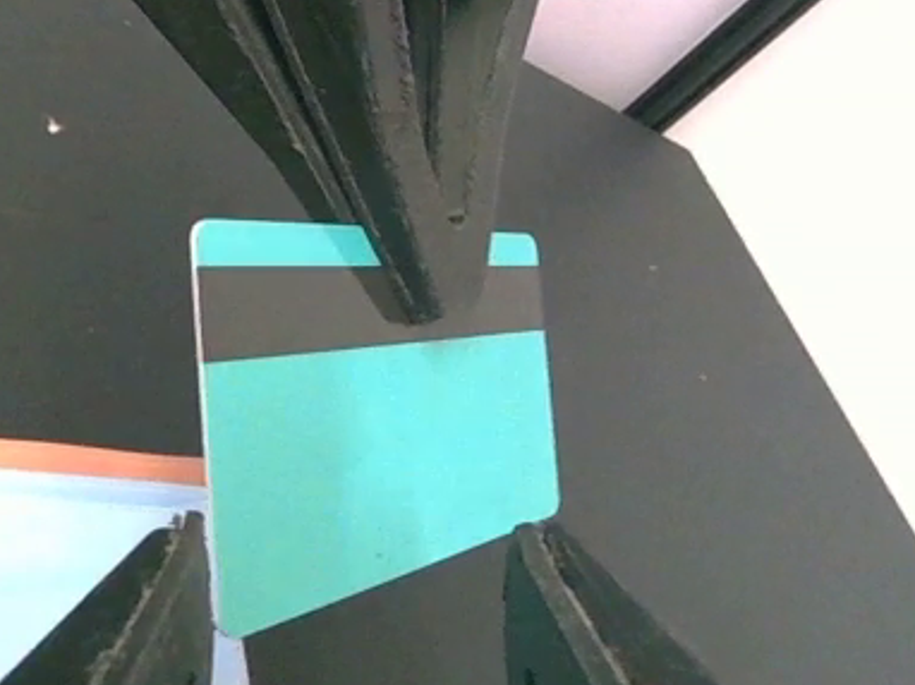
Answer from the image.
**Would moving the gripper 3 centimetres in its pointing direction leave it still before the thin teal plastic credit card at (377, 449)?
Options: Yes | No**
Yes

